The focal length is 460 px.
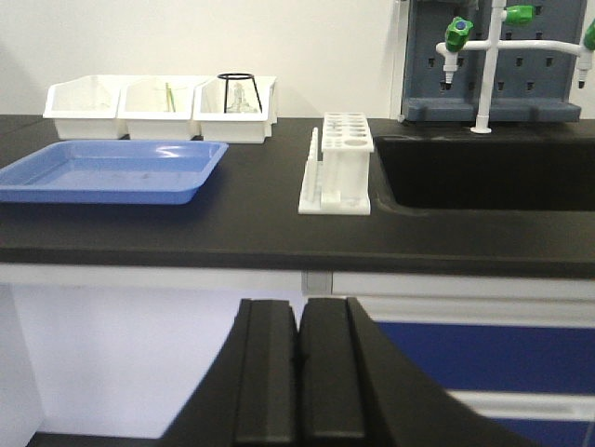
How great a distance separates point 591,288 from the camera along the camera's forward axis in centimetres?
54.1

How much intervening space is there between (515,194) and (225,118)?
0.653m

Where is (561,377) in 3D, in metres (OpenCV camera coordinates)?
(0.343, 0.217, 0.602)

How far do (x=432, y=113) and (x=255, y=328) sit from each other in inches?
41.53

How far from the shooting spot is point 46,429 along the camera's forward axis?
1.200 meters

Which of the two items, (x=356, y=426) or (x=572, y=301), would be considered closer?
(x=356, y=426)

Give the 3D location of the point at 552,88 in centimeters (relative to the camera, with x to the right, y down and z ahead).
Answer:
(61.8, -29.3, 111.9)

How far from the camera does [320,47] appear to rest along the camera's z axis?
115.1cm

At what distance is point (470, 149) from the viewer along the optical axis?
39.33 inches

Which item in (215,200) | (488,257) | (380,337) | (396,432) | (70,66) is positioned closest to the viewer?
(396,432)

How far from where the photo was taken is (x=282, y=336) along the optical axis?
4.06 inches

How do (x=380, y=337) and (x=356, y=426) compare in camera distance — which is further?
(x=380, y=337)

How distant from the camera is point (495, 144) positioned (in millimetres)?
992

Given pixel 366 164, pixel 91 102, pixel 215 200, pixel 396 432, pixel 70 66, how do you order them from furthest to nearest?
1. pixel 70 66
2. pixel 91 102
3. pixel 215 200
4. pixel 366 164
5. pixel 396 432

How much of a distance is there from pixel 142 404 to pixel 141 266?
73.9 cm

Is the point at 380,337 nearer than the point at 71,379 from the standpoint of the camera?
Yes

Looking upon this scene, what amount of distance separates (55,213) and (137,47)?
0.691 m

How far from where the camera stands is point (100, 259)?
1.825 feet

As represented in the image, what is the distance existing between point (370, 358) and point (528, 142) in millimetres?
1024

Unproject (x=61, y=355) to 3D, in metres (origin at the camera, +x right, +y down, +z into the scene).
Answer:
(-0.557, 0.343, 1.102)

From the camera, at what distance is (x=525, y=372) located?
60.2 centimetres

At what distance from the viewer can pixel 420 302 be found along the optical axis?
0.571 m

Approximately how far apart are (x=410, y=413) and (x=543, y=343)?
0.602 metres
